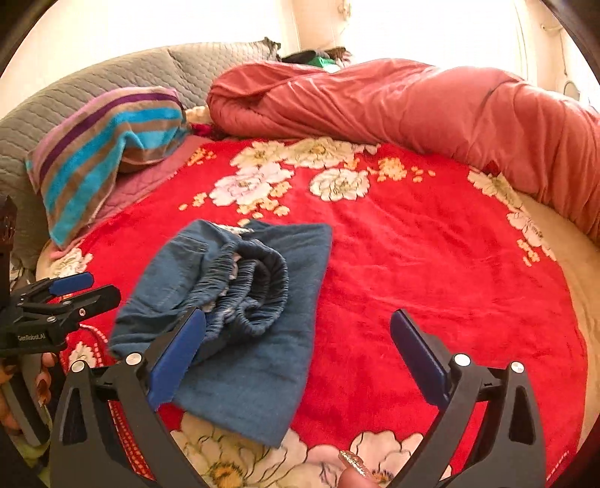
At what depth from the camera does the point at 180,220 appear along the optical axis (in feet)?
1.211

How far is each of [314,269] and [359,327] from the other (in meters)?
0.071

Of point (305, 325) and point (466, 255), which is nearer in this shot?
point (305, 325)

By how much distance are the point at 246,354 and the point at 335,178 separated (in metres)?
0.331

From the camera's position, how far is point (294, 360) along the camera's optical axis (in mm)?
159

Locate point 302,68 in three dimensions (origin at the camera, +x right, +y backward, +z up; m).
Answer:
(0.018, -0.650, 0.648)

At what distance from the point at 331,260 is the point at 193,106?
116.0 cm

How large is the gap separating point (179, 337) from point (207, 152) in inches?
26.61

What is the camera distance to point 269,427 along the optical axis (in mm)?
115

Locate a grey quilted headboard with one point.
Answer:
[113,79]

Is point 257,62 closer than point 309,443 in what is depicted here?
No

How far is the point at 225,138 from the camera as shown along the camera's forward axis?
0.758 metres

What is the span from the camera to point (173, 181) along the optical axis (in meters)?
0.532

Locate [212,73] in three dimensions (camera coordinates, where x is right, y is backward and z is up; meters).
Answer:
(-0.487, -0.971, 0.998)

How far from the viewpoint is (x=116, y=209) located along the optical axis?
0.498m

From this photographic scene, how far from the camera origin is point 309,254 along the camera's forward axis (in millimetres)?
238

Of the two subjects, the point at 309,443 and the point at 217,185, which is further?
the point at 217,185

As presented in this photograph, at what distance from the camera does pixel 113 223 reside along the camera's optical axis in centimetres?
40.4
